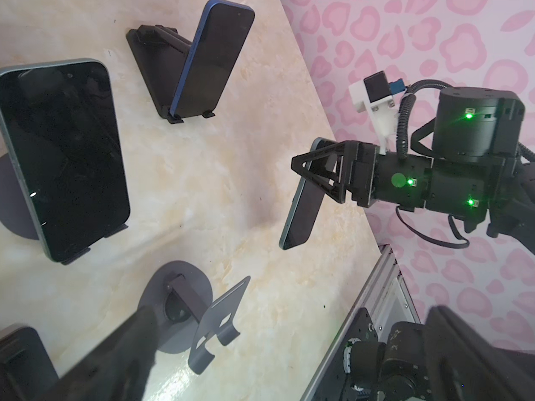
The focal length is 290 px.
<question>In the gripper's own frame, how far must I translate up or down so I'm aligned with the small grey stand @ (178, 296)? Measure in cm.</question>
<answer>The TCP, moving up or down in the gripper's frame to center on the small grey stand @ (178, 296), needs to go 16.3 centimetres down.</answer>
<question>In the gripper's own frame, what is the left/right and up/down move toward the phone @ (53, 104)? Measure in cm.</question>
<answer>In the gripper frame, pointing the fingers straight at the phone @ (53, 104) calls for a shift of 16.0 centimetres to the left and 3.1 centimetres up.</answer>
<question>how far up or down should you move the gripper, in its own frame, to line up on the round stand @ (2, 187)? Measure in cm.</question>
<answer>The TCP, moving up or down in the end effector's frame to center on the round stand @ (2, 187), needs to go 3.9 centimetres down.</answer>
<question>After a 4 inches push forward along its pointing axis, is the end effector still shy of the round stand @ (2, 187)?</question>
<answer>Yep</answer>
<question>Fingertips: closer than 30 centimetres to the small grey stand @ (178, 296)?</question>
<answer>Yep</answer>
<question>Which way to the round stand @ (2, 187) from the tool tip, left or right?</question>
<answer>I'm going with left.</answer>
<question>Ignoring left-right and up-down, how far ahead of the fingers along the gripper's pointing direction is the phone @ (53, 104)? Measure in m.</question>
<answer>0.130 metres forward.</answer>
